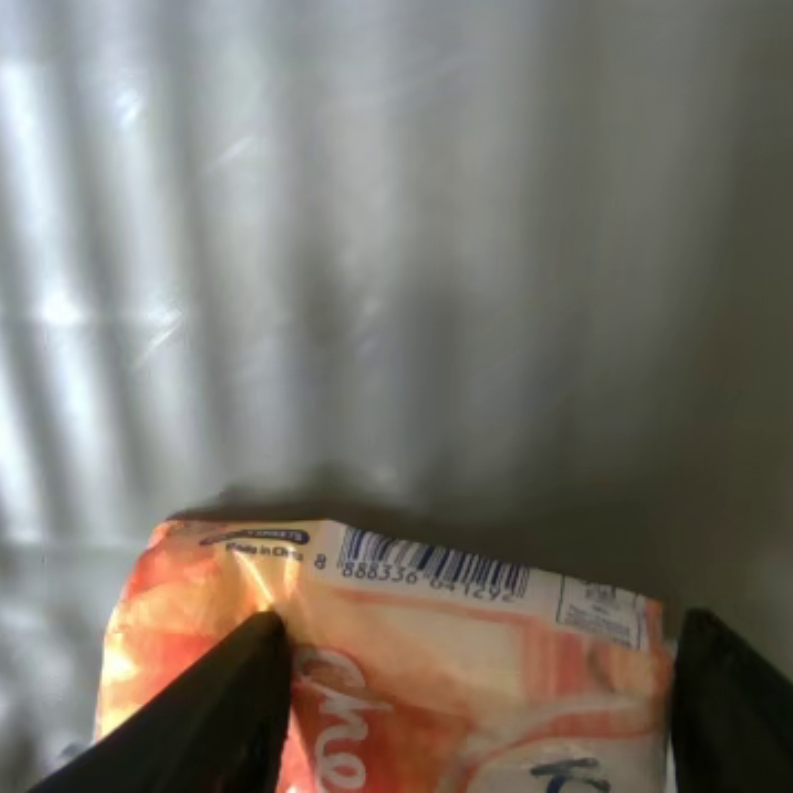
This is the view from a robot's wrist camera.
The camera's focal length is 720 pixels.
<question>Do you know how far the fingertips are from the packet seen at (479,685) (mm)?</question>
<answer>11</answer>
